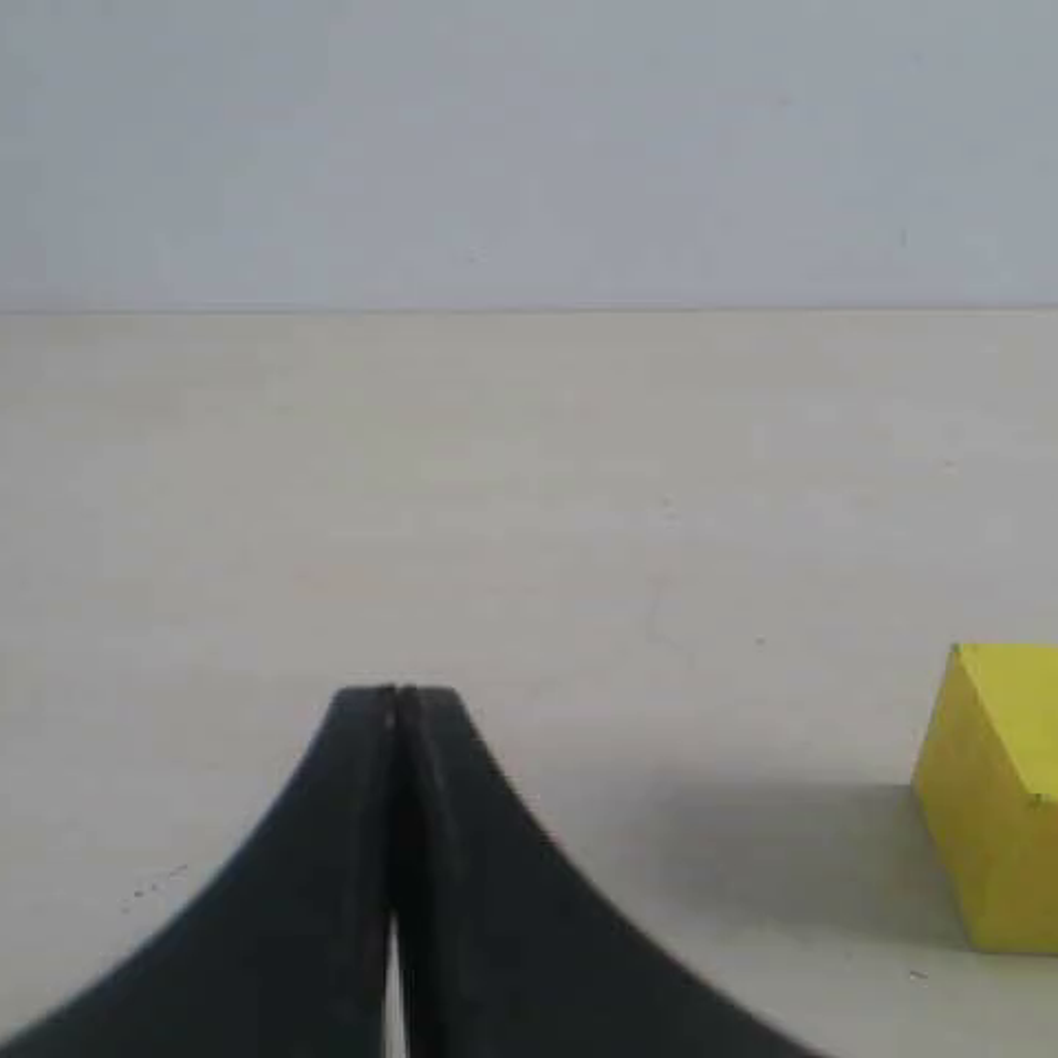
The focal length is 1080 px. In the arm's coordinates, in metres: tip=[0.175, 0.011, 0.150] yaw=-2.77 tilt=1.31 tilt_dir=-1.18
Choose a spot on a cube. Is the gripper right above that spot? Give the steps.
Cube: at (1023, 799)
Spot straight below the gripper: below the image
Error right in the image ≈ 0.146 m
Error up in the image ≈ 0.097 m
Image right, in the arm's axes = (cos(yaw), sin(yaw)) = (cos(-2.77), sin(-2.77)) = (-0.932, -0.363)
Image up, in the arm's axes = (-sin(yaw), cos(yaw)) = (0.363, -0.932)
Move = error right × image right + error up × image up = 0.146 × (-0.932, -0.363) + 0.097 × (0.363, -0.932) = (-0.101, -0.143) m
Target = tip + move = (0.175, 0.011) + (-0.101, -0.143) = (0.074, -0.132) m
Distance to move = √((-0.101)² + (-0.143)²) = 0.175 m
Lined up (within 0.02 m)? 0.175 ≥ 0.02, so no
